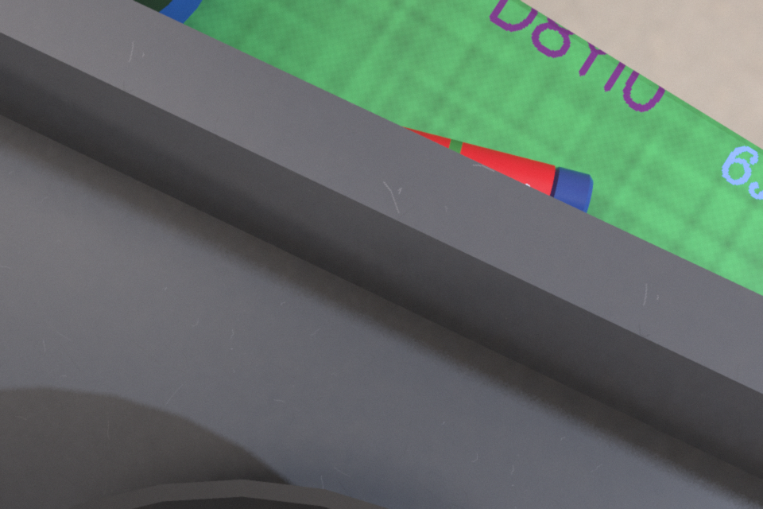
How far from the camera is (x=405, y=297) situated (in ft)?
0.737

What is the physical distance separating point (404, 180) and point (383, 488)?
4.97 inches

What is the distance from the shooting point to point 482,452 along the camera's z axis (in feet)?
0.807

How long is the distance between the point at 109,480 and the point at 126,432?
0.45 inches

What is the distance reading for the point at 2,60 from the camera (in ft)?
0.532

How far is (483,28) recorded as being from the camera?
0.859ft

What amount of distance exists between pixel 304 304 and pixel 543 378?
0.057 meters

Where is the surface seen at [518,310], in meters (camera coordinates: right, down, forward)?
(0.020, 0.008, 0.162)

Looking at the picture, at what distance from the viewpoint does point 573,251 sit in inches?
5.27

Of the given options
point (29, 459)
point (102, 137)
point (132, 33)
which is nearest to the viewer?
point (132, 33)

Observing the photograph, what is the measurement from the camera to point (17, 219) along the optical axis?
253 millimetres

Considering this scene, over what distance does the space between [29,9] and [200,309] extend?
121 mm

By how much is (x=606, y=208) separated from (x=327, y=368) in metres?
0.075

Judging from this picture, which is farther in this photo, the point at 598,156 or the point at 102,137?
the point at 598,156

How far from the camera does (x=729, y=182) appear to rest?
0.257 m

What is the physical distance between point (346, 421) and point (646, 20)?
1055mm

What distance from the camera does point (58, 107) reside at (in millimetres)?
187

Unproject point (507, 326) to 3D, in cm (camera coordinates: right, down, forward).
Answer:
(2.2, 1.2, 18.9)

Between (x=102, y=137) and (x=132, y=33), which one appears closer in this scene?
(x=132, y=33)

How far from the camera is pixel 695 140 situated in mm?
258

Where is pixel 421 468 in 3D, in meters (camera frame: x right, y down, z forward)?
(0.009, 0.048, 0.246)

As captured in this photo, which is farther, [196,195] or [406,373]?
[406,373]

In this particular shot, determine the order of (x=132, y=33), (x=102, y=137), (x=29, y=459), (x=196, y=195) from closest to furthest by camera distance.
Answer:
(x=132, y=33) → (x=102, y=137) → (x=196, y=195) → (x=29, y=459)
